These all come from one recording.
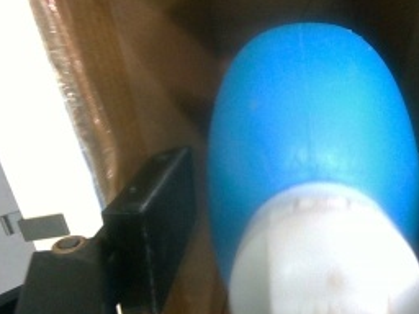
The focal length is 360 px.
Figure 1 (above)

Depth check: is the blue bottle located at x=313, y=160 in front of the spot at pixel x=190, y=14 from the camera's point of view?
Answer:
Yes.
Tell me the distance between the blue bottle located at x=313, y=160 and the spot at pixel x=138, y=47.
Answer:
77 millimeters.
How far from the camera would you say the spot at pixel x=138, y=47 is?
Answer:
121 millimeters.
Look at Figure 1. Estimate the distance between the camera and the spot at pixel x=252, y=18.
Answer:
220 millimeters.
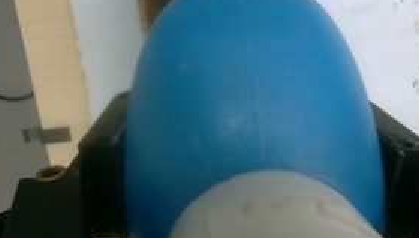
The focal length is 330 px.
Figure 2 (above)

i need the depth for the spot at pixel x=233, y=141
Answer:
67 millimeters.
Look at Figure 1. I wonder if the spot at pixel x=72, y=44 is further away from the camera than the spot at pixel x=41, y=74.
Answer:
No.
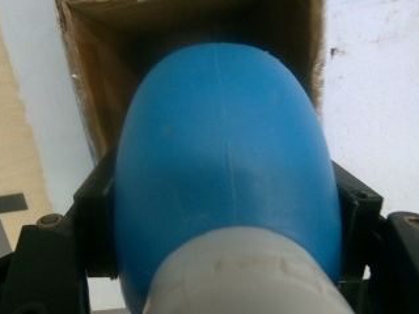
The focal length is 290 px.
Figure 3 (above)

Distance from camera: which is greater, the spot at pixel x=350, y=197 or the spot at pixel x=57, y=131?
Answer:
The spot at pixel x=57, y=131.
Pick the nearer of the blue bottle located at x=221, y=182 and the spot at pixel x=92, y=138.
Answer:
The blue bottle located at x=221, y=182.
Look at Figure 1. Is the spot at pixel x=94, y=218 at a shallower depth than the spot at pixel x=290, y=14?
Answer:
No.
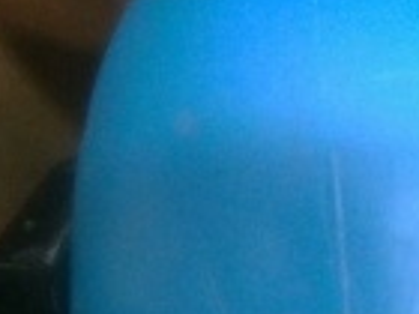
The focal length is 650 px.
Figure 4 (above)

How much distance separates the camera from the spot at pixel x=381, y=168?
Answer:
66 millimeters.
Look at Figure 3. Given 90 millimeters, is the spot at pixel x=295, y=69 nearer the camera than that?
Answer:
No.
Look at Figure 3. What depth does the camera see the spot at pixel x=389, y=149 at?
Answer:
304 millimeters.
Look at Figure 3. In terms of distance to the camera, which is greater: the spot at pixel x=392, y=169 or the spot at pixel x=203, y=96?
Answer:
The spot at pixel x=392, y=169.
